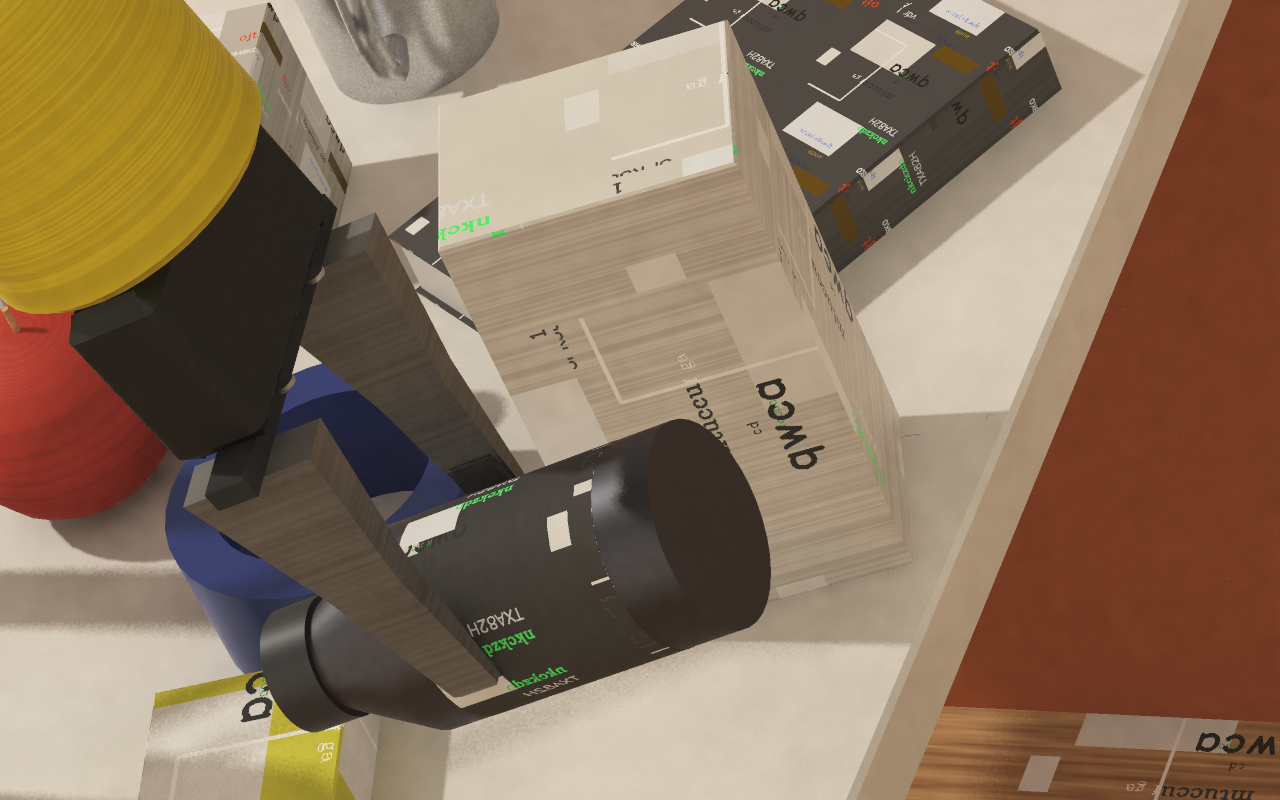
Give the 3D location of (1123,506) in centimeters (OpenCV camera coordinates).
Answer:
(22.6, 5.0, 243.0)

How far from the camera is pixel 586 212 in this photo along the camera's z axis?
1526 millimetres

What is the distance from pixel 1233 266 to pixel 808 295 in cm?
74.1

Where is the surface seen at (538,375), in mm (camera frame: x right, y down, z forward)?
(-31, -7, 1568)

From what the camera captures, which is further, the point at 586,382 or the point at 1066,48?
the point at 1066,48

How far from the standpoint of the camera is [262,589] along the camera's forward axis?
5.403ft

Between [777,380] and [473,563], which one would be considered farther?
[777,380]

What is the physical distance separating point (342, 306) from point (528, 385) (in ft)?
1.361

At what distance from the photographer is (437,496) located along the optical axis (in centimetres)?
165.0

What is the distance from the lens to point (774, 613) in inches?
64.17

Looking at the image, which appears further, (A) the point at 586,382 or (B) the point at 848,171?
(B) the point at 848,171

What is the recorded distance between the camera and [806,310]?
1.562 meters

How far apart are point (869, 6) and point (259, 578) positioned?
311 mm

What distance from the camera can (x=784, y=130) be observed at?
175.8 cm

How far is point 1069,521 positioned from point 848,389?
2.852 feet

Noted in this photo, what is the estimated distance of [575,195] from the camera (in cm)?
153.0

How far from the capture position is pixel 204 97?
1.075 meters

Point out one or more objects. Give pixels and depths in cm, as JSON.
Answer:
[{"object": "bottle", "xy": [548, 583], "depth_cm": 114.4}]
